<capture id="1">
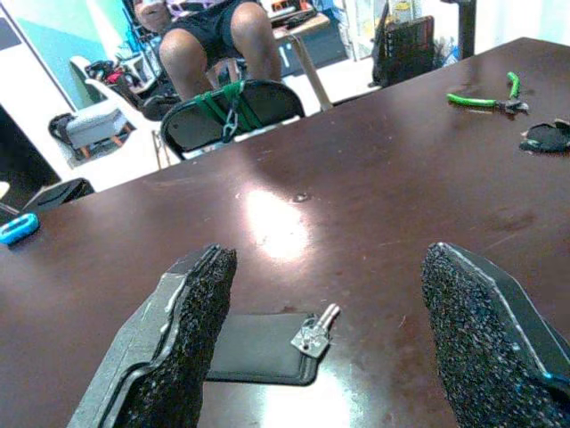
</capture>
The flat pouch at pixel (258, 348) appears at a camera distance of thirty-one centimetres.
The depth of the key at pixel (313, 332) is thirty centimetres.
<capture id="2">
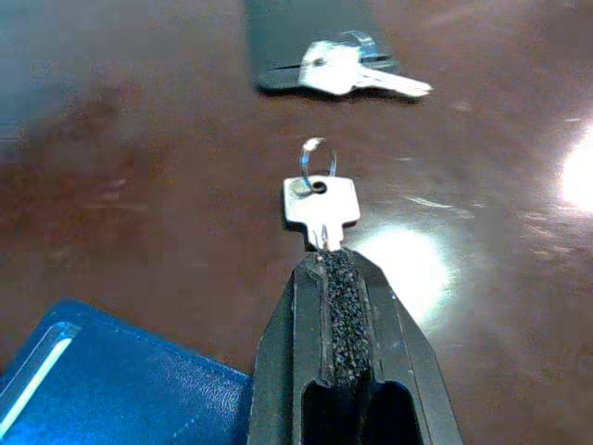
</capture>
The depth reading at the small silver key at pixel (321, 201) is twelve centimetres.
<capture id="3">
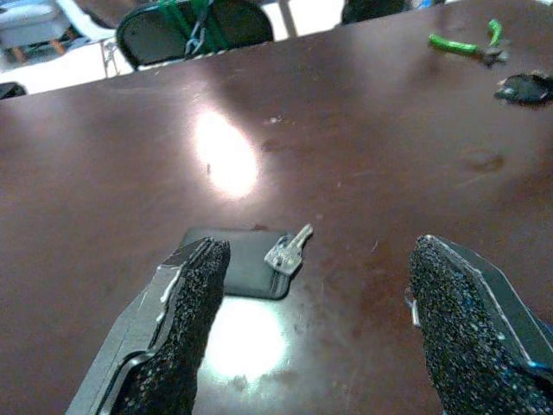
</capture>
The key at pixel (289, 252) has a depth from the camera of twenty-nine centimetres.
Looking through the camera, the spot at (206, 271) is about nine centimetres away.
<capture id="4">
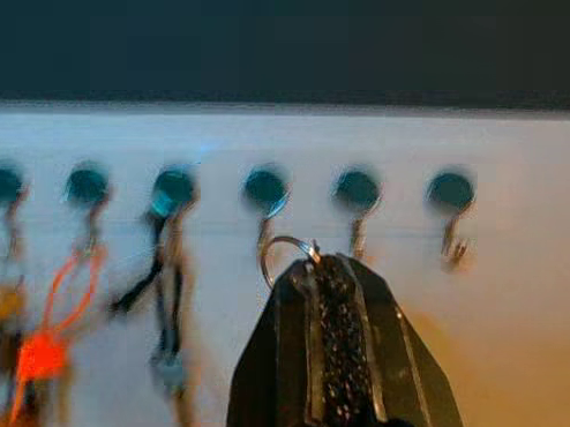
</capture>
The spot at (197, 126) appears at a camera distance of twenty-one centimetres.
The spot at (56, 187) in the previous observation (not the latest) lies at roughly forty-one centimetres from the camera.
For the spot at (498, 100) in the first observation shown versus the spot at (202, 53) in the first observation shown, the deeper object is the spot at (202, 53) in the first observation shown.
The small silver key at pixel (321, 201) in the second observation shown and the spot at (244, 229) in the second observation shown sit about three centimetres from each other.
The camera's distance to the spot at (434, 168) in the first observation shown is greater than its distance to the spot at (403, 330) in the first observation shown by fifteen centimetres.
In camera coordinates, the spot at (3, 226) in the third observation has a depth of thirty-eight centimetres.
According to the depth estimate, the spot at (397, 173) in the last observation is twenty centimetres from the camera.
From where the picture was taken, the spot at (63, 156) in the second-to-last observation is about forty-six centimetres away.
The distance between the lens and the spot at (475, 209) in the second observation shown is thirteen centimetres.
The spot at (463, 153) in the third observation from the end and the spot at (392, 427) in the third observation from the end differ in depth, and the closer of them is the spot at (392, 427) in the third observation from the end.
